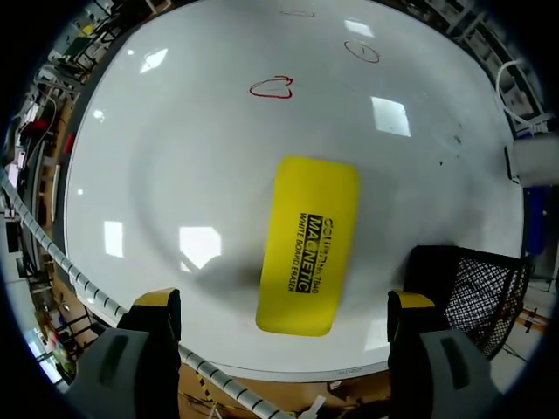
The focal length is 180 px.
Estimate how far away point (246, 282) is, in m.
0.127
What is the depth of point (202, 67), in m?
0.132
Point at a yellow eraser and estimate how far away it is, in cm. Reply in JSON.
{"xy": [315, 201], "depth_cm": 9.9}
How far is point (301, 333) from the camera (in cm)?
9.8
